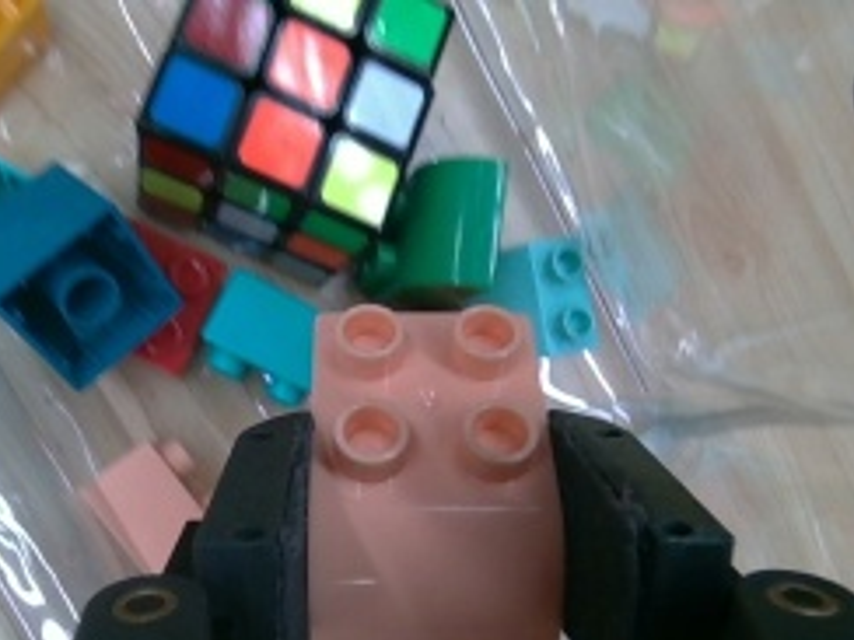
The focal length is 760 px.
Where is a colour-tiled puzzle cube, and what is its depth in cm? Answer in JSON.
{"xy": [292, 89], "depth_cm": 15.7}
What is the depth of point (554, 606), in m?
0.09
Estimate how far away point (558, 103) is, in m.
0.24
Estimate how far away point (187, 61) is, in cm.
15.2
